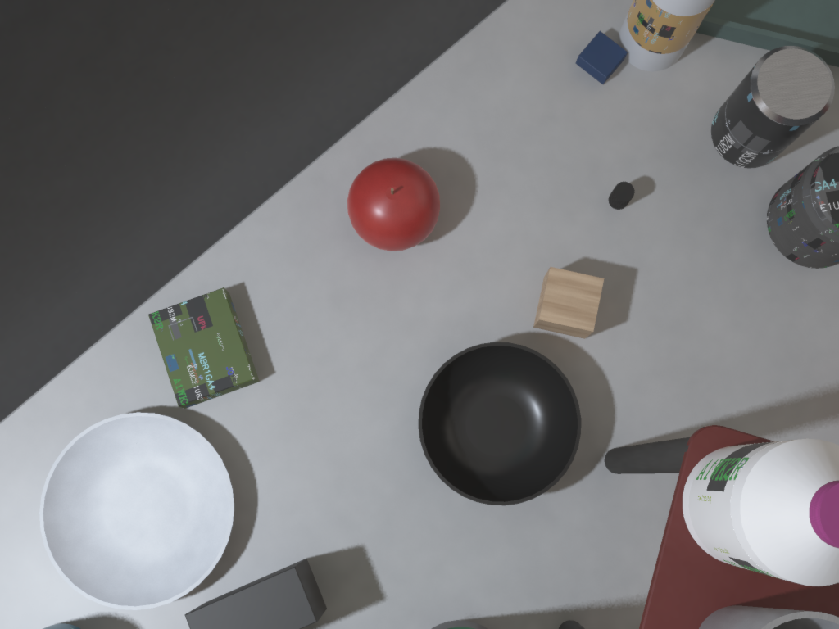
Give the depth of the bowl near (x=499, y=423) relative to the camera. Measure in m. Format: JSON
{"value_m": 0.893}
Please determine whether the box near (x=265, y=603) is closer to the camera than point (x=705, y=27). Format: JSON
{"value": true}
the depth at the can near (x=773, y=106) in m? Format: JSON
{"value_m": 0.812}
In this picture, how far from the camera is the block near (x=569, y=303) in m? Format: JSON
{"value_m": 0.866}
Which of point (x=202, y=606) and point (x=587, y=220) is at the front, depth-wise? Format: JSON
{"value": "point (x=202, y=606)"}
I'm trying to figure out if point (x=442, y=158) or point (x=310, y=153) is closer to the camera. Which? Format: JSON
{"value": "point (x=442, y=158)"}
